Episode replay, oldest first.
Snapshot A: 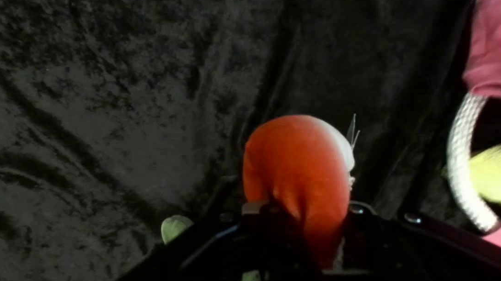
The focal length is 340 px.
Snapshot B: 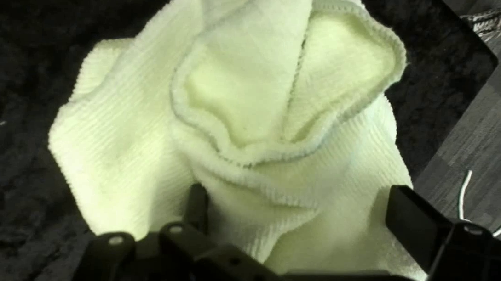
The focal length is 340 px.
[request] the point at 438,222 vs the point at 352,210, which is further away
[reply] The point at 352,210
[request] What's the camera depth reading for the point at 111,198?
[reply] Approx. 15.6 centimeters
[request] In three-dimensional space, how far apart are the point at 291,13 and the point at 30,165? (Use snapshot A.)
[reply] Approx. 23.8 centimeters
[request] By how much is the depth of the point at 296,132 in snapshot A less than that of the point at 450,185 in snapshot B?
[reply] 113.0 centimeters
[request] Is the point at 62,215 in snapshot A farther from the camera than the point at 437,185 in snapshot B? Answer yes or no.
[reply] No
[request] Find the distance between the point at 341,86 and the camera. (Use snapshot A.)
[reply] Approx. 25.3 centimeters
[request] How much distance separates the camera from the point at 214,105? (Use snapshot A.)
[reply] Approx. 25.8 centimeters
